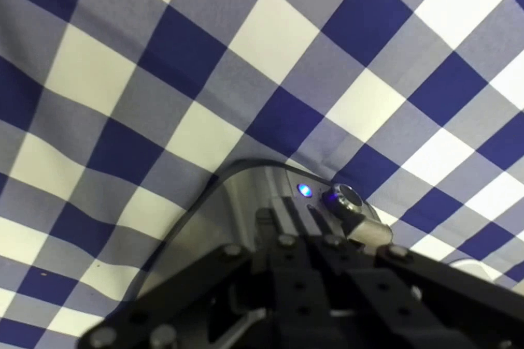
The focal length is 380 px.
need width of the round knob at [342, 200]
2.2cm
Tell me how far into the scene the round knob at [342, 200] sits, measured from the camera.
25.0cm
